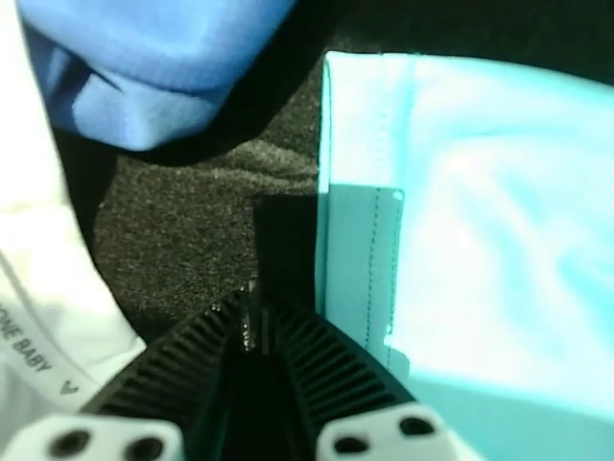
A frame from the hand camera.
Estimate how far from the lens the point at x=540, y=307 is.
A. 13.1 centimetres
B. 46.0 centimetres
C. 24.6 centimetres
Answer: A
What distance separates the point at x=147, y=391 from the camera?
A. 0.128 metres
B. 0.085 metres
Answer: B
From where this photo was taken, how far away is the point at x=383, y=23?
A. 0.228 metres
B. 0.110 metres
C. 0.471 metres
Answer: B
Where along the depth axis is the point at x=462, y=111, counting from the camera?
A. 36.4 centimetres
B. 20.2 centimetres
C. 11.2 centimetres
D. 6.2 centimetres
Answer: C
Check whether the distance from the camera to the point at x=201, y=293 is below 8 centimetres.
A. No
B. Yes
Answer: A
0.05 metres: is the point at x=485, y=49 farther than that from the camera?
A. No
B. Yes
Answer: B
